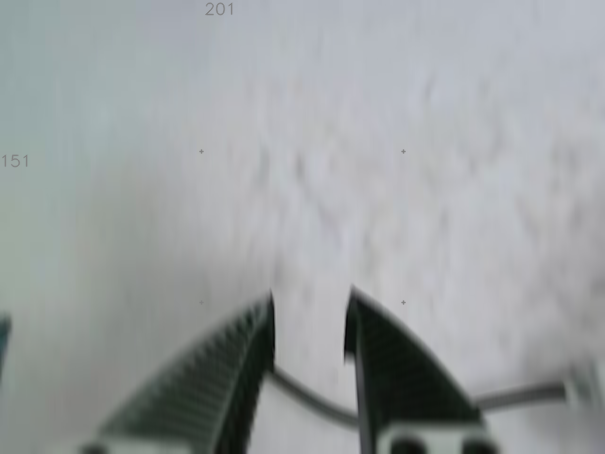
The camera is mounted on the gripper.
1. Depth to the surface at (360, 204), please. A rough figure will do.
0.18 meters or so.
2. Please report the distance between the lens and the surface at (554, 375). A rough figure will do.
The camera is 0.16 meters from the surface at (554, 375).
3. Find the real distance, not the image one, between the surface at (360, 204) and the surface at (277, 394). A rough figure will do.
I get 0.08 meters.
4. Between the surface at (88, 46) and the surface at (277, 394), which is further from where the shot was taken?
The surface at (88, 46), by depth.
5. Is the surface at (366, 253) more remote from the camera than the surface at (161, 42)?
No.
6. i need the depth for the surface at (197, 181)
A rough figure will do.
That's 0.20 meters.
